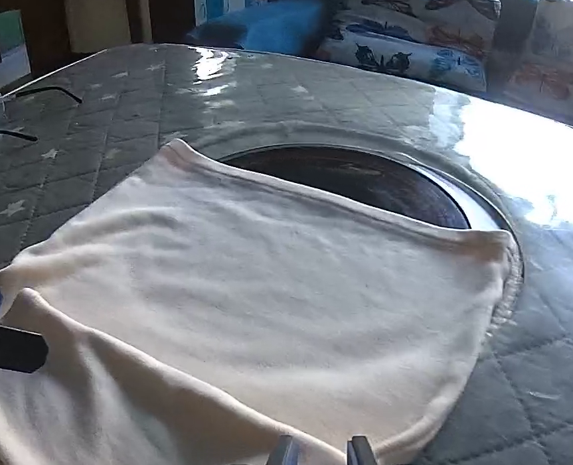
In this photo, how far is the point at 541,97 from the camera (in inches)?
60.05

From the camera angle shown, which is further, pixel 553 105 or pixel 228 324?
pixel 553 105

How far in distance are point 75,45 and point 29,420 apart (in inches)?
133.94

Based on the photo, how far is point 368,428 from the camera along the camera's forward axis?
199mm

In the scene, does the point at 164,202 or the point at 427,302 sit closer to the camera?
the point at 427,302

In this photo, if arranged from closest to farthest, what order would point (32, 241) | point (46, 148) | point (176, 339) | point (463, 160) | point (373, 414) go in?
1. point (373, 414)
2. point (176, 339)
3. point (32, 241)
4. point (463, 160)
5. point (46, 148)

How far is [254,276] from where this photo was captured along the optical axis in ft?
0.969

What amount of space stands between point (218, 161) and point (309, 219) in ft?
0.406

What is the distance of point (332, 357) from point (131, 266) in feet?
0.474

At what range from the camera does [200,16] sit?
3202mm

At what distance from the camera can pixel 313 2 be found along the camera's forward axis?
1.820 metres

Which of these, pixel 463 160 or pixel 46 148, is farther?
pixel 46 148

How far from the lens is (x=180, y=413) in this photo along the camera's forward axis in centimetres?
19.9

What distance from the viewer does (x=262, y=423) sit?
190 millimetres

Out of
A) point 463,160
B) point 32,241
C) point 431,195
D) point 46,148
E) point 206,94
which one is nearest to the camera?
point 32,241

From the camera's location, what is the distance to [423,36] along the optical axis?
1.679 meters

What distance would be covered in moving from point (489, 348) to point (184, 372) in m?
0.161

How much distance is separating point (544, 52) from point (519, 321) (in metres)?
1.632

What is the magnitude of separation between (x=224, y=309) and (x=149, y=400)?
7.8 centimetres

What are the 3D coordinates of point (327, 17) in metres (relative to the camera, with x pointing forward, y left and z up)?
(1.846, -0.148, 0.871)

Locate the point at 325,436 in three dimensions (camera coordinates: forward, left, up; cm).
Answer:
(19.8, -1.6, -8.7)

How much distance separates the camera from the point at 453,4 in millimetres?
1621

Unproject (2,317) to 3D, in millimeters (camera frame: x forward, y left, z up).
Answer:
(251, 166, -42)
